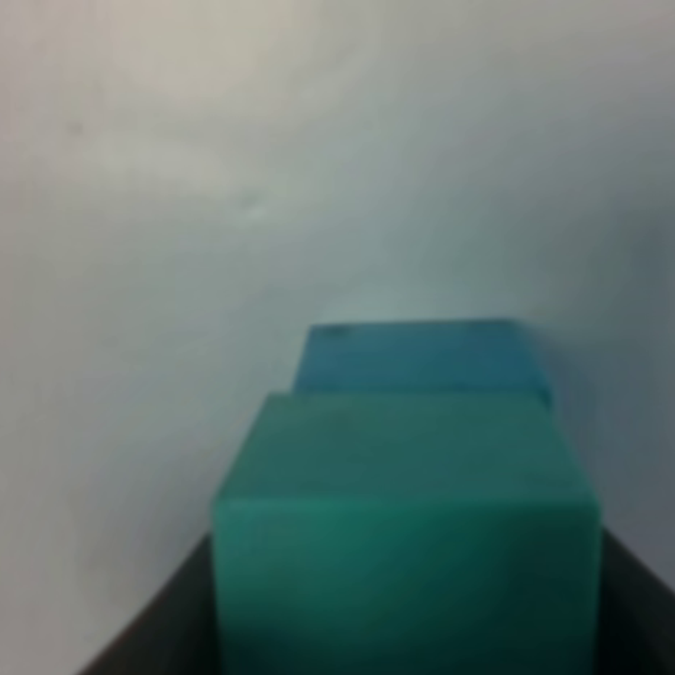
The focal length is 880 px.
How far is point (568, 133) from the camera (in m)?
0.173
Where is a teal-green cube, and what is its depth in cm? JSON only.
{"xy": [407, 539], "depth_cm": 10.1}
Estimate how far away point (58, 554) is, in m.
0.190
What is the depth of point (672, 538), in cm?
11.0
